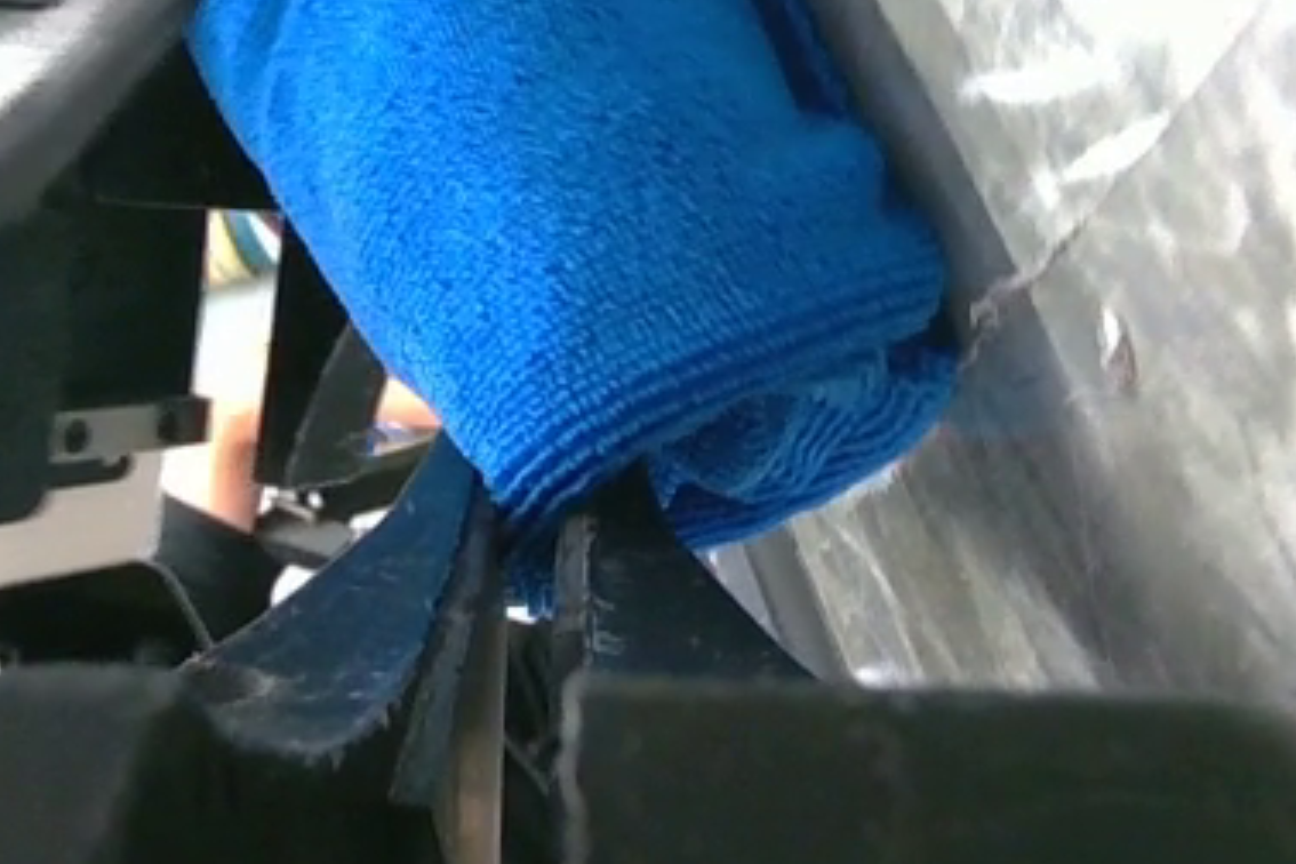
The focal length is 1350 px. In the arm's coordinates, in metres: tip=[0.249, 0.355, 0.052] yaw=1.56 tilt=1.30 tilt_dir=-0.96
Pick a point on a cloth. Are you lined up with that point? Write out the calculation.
Cloth: pixel (509, 49)
Spot straight below the gripper: (887, 306)
Error right in the picture ≈ -0.031 m
Error up in the picture ≈ 0.034 m
Picture right, in the arm's axes = (cos(yaw), sin(yaw)) = (cos(1.56), sin(1.56)) = (0.011, 1.000)
Picture up, in the arm's axes = (-sin(yaw), cos(yaw)) = (-1.000, 0.011)
Move = error right * picture right + error up * picture up = -0.031 * (0.011, 1.000) + 0.034 * (-1.000, 0.011) = (-0.034, -0.031) m
Target = tip + move = (0.249, 0.355) + (-0.034, -0.031) = (0.215, 0.324) m
Length of the move = sqrt((-0.034)^2 + (-0.031)^2) = 0.046 m
Lined up (within 0.02 m)? 0.046 >= 0.02, so no
